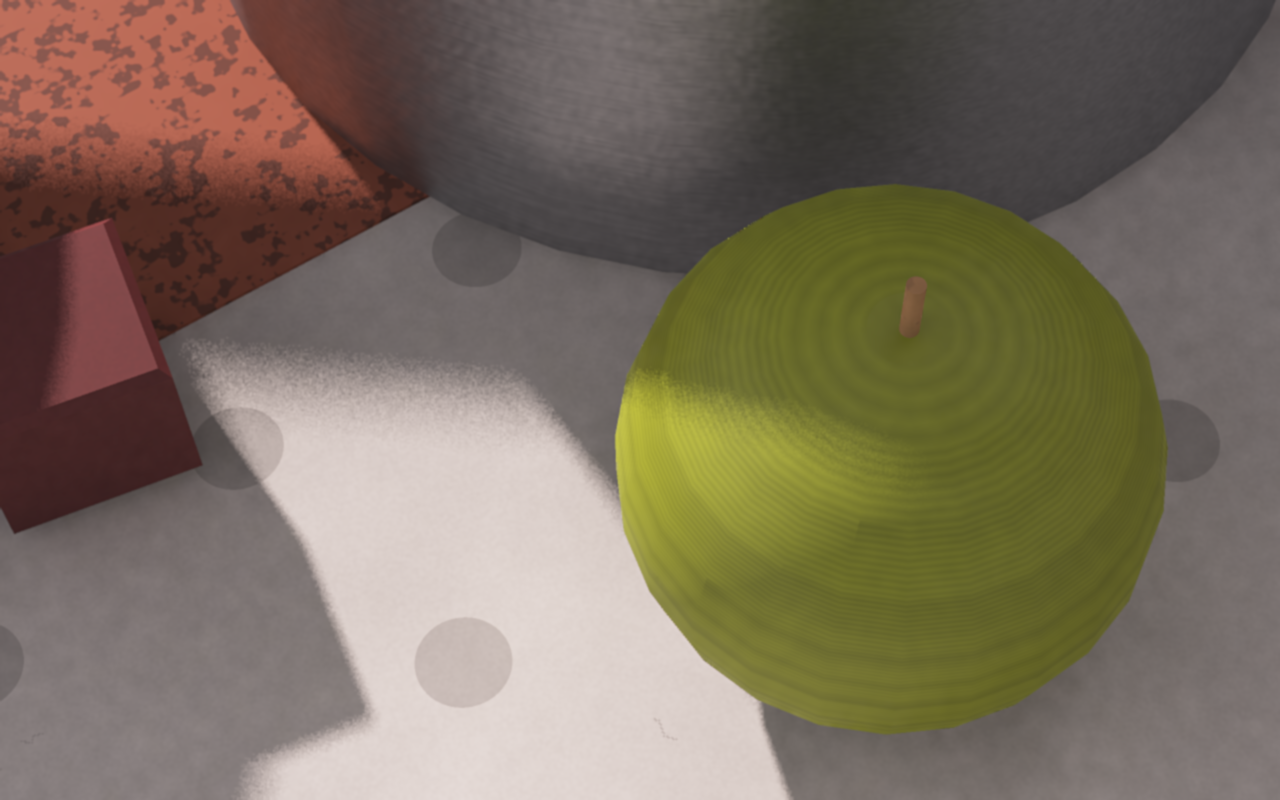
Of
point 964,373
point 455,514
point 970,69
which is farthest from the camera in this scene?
point 455,514

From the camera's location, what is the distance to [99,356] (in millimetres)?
353

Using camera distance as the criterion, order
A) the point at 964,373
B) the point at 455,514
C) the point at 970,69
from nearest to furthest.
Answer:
1. the point at 964,373
2. the point at 970,69
3. the point at 455,514

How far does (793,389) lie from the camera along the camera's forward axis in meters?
0.31

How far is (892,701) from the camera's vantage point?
1.044 ft

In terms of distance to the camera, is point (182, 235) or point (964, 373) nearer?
point (964, 373)

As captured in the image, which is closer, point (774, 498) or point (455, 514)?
point (774, 498)

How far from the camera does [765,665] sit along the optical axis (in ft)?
1.05

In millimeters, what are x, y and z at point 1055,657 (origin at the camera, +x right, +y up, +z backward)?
(53, -33, -321)

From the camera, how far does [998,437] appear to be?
1.002 ft

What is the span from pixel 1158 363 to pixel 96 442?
6.26 inches

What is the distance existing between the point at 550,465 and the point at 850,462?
82 mm

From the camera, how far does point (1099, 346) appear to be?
0.32 meters

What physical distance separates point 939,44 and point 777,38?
0.02m

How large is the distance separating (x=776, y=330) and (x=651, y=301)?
0.08 meters

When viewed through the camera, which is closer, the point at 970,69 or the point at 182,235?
the point at 970,69

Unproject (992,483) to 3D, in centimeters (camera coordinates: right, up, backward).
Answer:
(4.3, -1.0, -30.5)

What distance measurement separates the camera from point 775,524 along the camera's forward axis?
30.8 cm

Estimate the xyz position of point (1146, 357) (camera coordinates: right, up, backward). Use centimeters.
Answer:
(6.6, 0.6, -33.0)

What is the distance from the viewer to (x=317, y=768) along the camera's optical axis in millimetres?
354

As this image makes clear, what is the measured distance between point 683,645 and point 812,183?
0.229 feet

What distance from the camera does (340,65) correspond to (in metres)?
0.38
